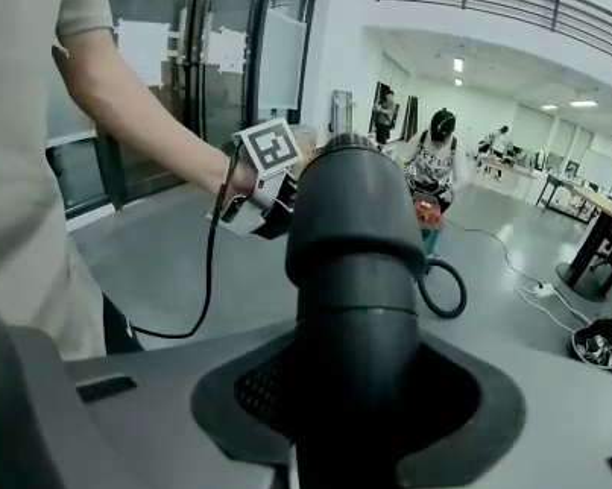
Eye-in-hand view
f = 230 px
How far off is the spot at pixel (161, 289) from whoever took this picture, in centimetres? It's about 128.8 centimetres away.
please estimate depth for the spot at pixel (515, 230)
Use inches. Estimated at 77.0 inches.
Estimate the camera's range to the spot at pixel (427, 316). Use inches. Its depth is about 45.3 inches.
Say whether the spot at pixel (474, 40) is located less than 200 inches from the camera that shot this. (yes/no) yes
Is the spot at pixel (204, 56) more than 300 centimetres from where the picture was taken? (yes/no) no
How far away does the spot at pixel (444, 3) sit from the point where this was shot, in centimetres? Estimated at 202.0 centimetres.
